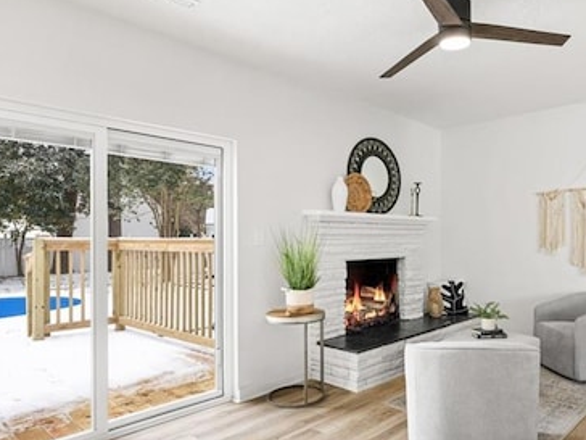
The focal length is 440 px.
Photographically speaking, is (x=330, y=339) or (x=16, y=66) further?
(x=330, y=339)

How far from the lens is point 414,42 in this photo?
10.0 ft

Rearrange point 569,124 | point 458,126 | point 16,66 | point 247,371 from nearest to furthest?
point 16,66 < point 247,371 < point 569,124 < point 458,126

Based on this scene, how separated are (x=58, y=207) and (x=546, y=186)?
431cm

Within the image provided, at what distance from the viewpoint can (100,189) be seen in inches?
122

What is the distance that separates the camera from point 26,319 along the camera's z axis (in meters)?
2.98

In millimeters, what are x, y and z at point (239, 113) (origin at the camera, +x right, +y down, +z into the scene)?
(-372, -813, 3647)

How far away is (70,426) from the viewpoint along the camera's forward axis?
297 cm

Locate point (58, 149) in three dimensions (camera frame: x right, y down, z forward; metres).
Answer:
(-1.35, -0.41, 3.03)

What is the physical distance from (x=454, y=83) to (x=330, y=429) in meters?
3.01

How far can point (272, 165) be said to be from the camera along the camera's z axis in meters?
3.83

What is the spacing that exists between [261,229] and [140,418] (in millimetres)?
1558

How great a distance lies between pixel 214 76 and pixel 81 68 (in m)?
0.88

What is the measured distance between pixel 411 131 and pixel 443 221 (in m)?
1.21

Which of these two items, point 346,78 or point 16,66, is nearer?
point 16,66

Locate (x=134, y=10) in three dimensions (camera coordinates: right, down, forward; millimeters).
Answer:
(-895, -1236, 2968)

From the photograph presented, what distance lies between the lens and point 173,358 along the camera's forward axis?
142 inches

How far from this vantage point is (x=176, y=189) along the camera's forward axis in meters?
3.52

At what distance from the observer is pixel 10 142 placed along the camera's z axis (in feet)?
9.49

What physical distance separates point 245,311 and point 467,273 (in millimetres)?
2836

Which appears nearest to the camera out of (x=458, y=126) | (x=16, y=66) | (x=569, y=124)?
(x=16, y=66)

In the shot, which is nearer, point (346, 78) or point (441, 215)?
point (346, 78)

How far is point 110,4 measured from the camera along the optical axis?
2920 millimetres
